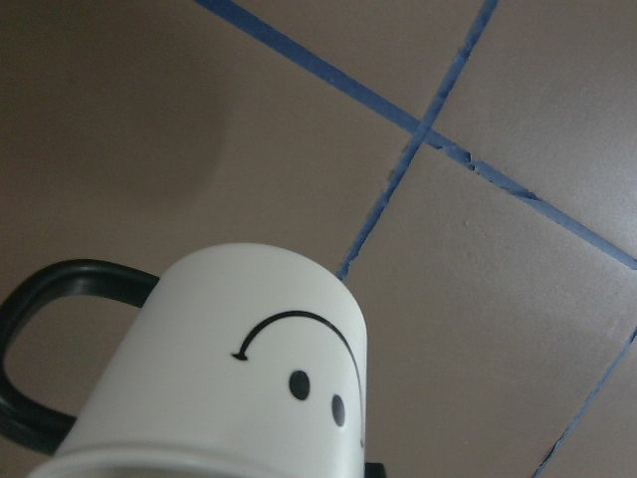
The spot at x=482, y=95 sits deeper in the scene than the spot at x=179, y=371, by 210 mm.
The camera depth at the spot at x=618, y=138 is 385 mm.
Along the camera's viewing axis, the thin black loop handle @ x=70, y=272 is 149 mm out.
The spot at x=392, y=454 lies at a distance from the thin black loop handle @ x=70, y=272 of about 369 mm.
